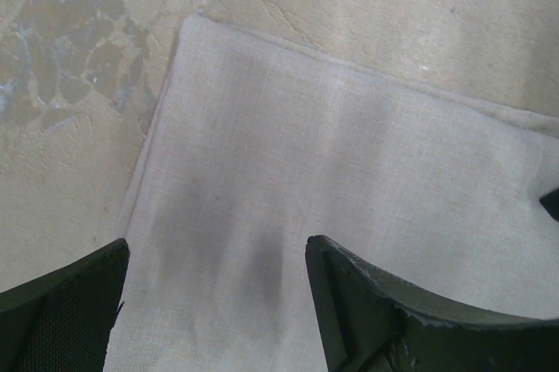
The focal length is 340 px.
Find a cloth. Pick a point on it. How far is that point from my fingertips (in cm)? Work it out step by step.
Where the fingertips would meet: pixel (222, 244), depth ~ 14.8 cm
Cloth: pixel (300, 148), depth ~ 18.3 cm
Ahead = object depth - fingertip depth = 18.3 - 14.8 = 3.5 cm
Right of the fingertips ~ 4.1 cm
Down from the fingertips ~ -4.6 cm
Total distance = sqrt(ahead**2 + right**2 + down**2) = sqrt(3.5**2 + 4.1**2 + (-4.6)**2) = 7.1 cm
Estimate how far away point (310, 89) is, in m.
0.182
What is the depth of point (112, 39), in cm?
18.6
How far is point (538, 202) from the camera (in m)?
0.181
